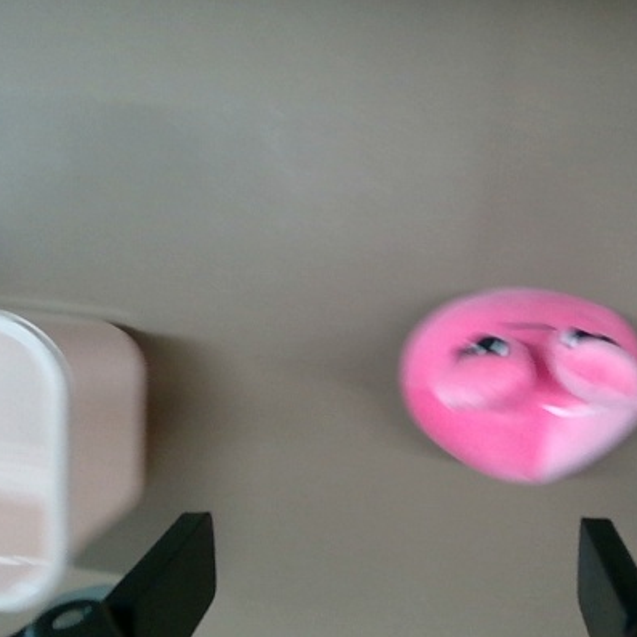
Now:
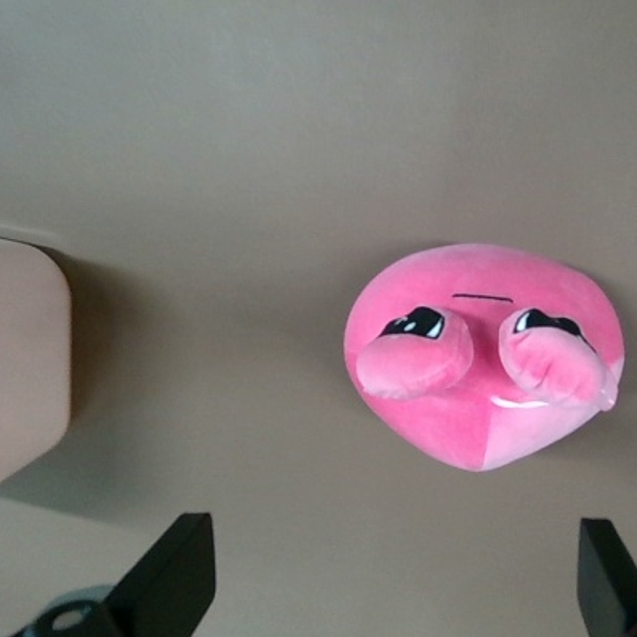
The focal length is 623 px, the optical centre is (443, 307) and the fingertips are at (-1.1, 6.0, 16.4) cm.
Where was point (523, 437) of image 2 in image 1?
[579, 444]
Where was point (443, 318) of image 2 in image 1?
[505, 341]
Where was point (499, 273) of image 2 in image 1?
[539, 307]
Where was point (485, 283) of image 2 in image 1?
[529, 315]
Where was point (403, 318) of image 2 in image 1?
[470, 345]
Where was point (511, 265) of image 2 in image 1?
[547, 301]
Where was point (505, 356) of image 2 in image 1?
[561, 368]
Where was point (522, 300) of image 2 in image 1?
[564, 327]
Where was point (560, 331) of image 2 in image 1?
[607, 343]
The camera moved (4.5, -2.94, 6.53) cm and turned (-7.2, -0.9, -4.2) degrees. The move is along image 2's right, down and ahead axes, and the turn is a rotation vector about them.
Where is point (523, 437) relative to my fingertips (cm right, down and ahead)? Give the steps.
Match in image 1: (579, 444)
Lens distortion: small
Without the rotation = (579, 444) rotated by (7.2, 0.9, 4.2) degrees = (579, 374)
Shift in y = 374 − 437 = -63 px
Pixels from centre = 374 − 307 = 67 px
Depth = (focal length × move down − pixels from centre × move ahead) ÷ shift = (623 × (-2.94) − 67 × 6.53) ÷ (-63) = (-1831.62 − 437.51) ÷ (-63) = -2269.13 ÷ (-63) = 36.0 cm
Right of the camera = (x − centre x) × depth ÷ focal length = (523 − 443) × 36.0 ÷ 623 = 4.6 cm
Down from the camera = (y − centre y) × depth ÷ focal length = (437 − 307) × 36.0 ÷ 623 = 7.5 cm
From the fingertips = (right, down, depth) − fingertips = (4.6, 7.5, 36.0) − (-1.1, 6.0, 16.4) = (5.7, 1.5, 19.6) cm
Is that point where the fingertips would close? no
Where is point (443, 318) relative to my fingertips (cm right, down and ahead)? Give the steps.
Match in image 1: (505, 341)
Lens distortion: small
Without the rotation = (505, 341) rotated by (7.2, 0.9, 4.2) degrees = (515, 267)
Shift in x = 515 − 443 = 72 px
Pixels from centre = 515 − 443 = 72 px
Depth = (focal length × move right − pixels from centre × move ahead) ÷ shift = (623 × 4.5 − 72 × 6.53) ÷ 72 = (2803.5 − 470.16) ÷ 72 = 2333.34 ÷ 72 = 32.4 cm
Right of the camera = (x − centre x) × depth ÷ focal length = (443 − 443) × 32.4 ÷ 623 = 0.0 cm
Down from the camera = (y − centre y) × depth ÷ focal length = (318 − 307) × 32.4 ÷ 623 = 0.6 cm
From the fingertips = (right, down, depth) − fingertips = (0.0, 0.6, 32.4) − (-1.1, 6.0, 16.4) = (1.1, -5.4, 16.0) cm
Is that point where the fingertips would close? no
